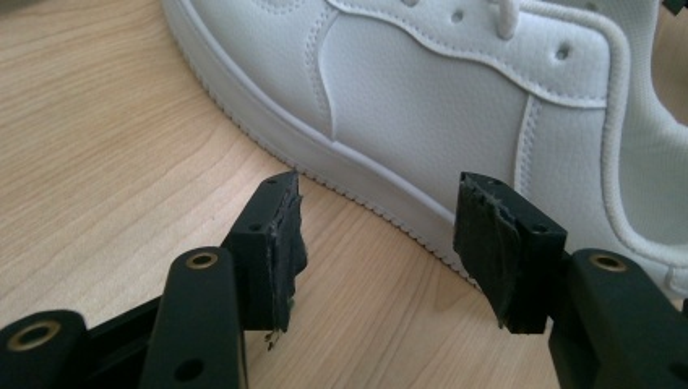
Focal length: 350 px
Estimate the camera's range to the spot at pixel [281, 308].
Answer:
Its depth is about 8.3 centimetres.
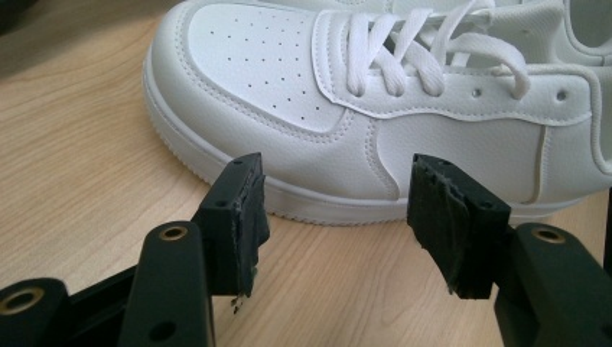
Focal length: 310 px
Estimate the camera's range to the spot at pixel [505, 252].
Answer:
Its depth is about 6.9 centimetres.
